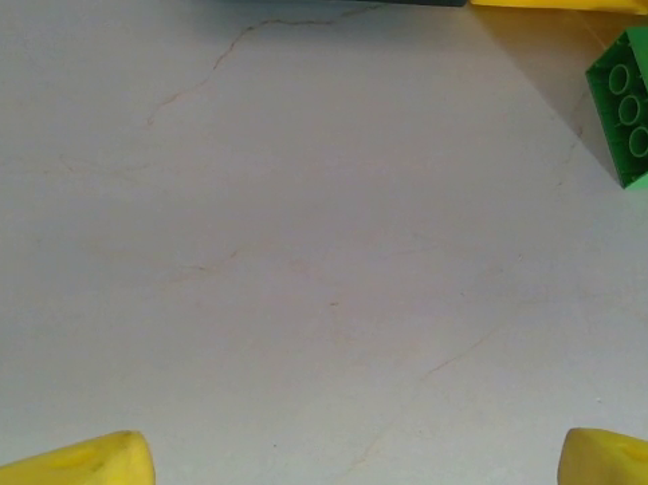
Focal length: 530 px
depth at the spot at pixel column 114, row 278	19.6 centimeters
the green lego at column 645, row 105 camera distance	22.3 centimeters
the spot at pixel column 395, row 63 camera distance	24.2 centimeters
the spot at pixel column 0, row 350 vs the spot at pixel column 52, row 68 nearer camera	the spot at pixel column 0, row 350
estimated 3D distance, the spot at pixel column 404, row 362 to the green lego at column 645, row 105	15.3 centimeters
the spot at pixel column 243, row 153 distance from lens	21.9 centimeters
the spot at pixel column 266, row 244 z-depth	20.7 centimeters
